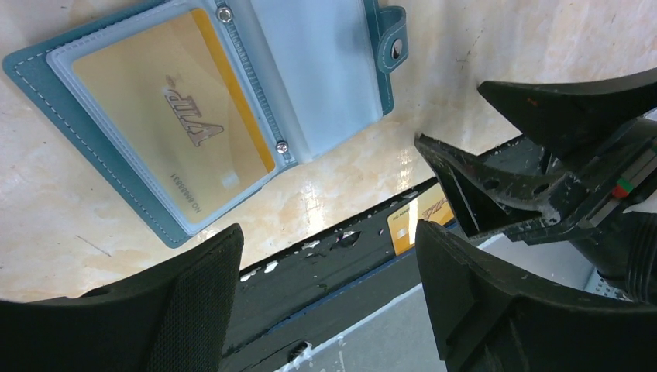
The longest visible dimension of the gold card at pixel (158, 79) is 0.09 m.
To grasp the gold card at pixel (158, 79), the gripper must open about 0.05 m.
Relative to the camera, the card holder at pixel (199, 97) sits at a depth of 0.15 m.
